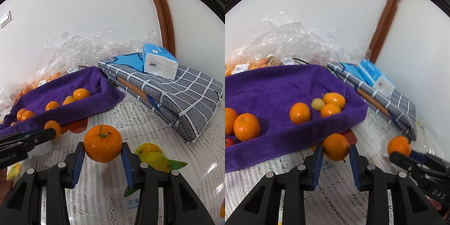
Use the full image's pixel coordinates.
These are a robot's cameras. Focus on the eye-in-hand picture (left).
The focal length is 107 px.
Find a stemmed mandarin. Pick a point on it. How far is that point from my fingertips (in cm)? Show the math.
Where the fingertips would meet: pixel (103, 147), depth: about 12.9 cm
Stemmed mandarin: pixel (103, 146), depth: about 9.8 cm
Forward = object depth - fingertip depth = 9.8 - 12.9 = -3.1 cm
Right of the fingertips: about -0.1 cm
Down from the fingertips: about -1.0 cm
Distance = sqrt(forward^2 + right^2 + down^2) = sqrt((-3.1)^2 + (-0.1)^2 + (-1.0)^2) = 3.3 cm
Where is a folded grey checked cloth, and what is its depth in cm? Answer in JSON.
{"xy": [178, 97], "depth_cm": 15.2}
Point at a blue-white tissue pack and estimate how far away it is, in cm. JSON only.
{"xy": [158, 60], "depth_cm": 20.3}
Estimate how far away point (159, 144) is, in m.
0.13
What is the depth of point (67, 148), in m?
0.17
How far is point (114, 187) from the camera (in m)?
0.10
